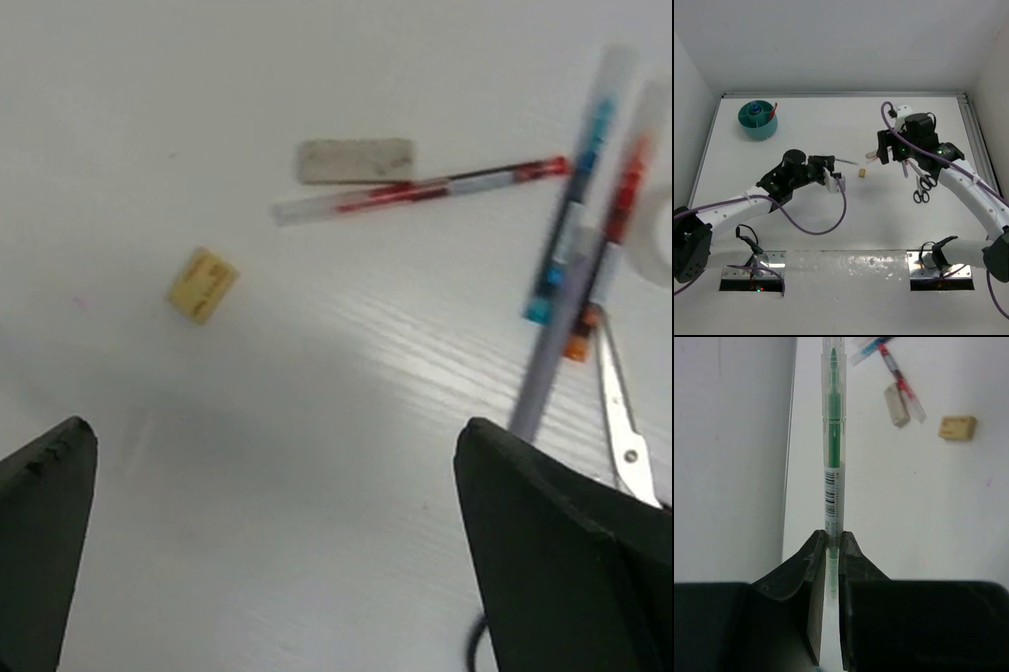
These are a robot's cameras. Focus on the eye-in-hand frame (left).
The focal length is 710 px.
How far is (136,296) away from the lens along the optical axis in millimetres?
353

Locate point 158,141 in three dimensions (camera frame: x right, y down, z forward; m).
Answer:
(-0.091, -0.099, 0.355)

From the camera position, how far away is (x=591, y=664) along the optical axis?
0.285ft

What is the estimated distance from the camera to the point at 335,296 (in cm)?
35.2

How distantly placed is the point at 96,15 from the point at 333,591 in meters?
0.316

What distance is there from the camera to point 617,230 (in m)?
0.348

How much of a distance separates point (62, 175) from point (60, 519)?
0.907 feet

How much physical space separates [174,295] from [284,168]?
0.084 metres

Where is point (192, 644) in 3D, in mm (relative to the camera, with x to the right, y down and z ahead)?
(-71, 152, 347)

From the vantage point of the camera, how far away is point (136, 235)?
353mm

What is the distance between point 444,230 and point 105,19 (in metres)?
0.205

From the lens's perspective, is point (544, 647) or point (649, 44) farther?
point (649, 44)

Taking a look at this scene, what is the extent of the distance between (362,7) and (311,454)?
0.225 m

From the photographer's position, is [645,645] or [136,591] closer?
[645,645]

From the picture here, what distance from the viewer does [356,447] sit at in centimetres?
35.0

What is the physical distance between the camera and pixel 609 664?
3.25 inches

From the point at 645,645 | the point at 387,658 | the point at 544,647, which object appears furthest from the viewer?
the point at 387,658

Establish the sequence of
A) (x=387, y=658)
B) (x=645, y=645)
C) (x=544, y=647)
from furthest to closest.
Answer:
(x=387, y=658) → (x=544, y=647) → (x=645, y=645)

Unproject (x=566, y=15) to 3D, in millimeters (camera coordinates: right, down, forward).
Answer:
(113, -158, 355)

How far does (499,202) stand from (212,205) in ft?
0.465

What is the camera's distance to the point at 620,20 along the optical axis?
0.355m

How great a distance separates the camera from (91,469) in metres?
0.144
